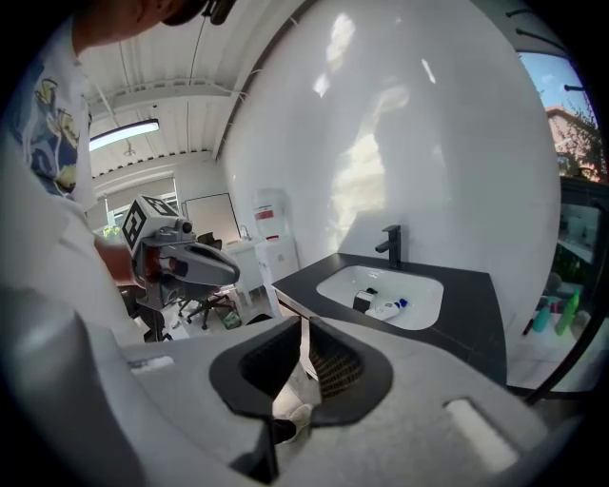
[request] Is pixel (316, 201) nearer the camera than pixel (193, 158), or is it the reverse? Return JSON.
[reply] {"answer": "pixel (316, 201)"}
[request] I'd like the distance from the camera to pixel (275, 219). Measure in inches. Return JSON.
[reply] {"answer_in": 46.4}
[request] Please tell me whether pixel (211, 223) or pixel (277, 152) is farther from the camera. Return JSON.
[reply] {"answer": "pixel (211, 223)"}
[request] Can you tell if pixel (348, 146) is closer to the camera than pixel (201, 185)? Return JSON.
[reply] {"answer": true}
